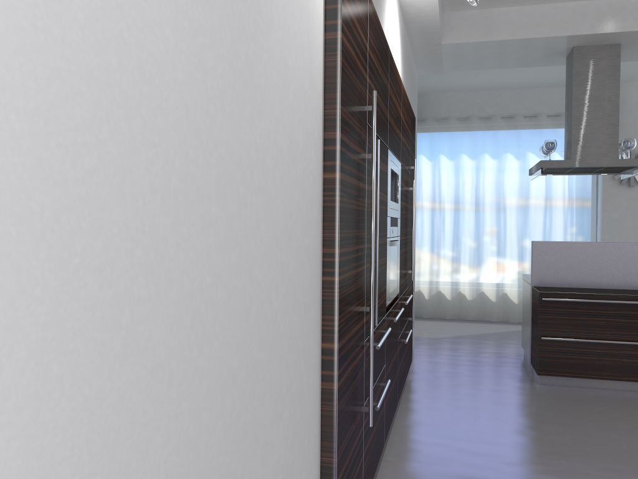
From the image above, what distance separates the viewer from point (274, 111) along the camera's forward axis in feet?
4.71

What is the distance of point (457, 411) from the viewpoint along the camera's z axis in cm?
430

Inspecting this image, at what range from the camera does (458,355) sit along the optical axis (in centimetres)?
618

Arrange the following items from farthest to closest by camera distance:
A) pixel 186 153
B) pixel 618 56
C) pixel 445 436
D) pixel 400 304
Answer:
pixel 618 56
pixel 400 304
pixel 445 436
pixel 186 153

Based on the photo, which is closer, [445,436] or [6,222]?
[6,222]

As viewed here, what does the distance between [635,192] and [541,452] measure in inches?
222

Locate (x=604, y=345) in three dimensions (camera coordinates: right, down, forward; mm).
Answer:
(2519, 933, 4884)

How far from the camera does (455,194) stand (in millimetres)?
8452

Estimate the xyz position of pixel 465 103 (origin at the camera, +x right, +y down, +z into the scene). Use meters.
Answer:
(2.24, -2.09, 8.49)

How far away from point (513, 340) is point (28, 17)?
7169 mm

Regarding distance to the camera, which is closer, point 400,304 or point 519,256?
point 400,304

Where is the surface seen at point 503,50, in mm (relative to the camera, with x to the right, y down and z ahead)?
(1845, -1888, 5518)

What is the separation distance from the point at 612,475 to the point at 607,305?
2.02m

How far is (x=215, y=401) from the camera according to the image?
111 centimetres

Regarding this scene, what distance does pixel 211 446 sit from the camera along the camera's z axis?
3.58 feet

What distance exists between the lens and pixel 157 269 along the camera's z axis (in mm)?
883

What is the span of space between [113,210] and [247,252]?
0.51 m

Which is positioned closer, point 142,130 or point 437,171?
point 142,130

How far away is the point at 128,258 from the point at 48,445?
27 cm

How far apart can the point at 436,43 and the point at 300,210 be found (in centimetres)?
423

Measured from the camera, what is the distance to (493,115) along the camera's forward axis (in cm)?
829

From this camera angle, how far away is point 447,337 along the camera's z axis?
282 inches

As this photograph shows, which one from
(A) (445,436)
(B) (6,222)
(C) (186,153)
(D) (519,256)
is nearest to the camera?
(B) (6,222)
